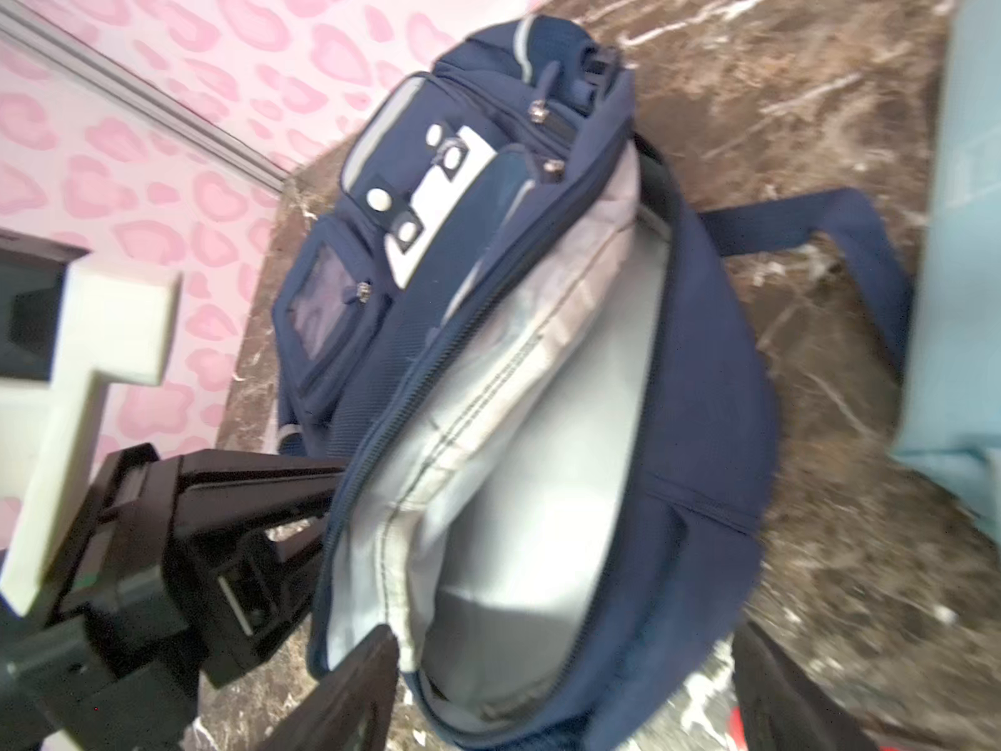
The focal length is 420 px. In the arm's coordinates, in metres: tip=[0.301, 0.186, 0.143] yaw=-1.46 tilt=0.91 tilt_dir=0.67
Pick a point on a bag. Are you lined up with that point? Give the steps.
Bag: at (517, 342)
Spot straight below the gripper: (657, 574)
Offset right in the image ≈ -0.018 m
Offset up in the image ≈ 0.065 m
Image right, in the arm's axes = (cos(yaw), sin(yaw)) = (cos(-1.46), sin(-1.46)) = (0.111, -0.994)
Image up, in the arm's axes = (-sin(yaw), cos(yaw)) = (0.994, 0.111)
Move = offset right * image right + offset up * image up = -0.018 * (0.111, -0.994) + 0.065 * (0.994, 0.111) = (0.063, 0.025) m
Goal = tip + move = (0.301, 0.186) + (0.063, 0.025) = (0.364, 0.211) m
Distance to move = sqrt(0.063^2 + 0.025^2) = 0.068 m
Lined up (within 0.02 m)? 0.068 >= 0.02, so no
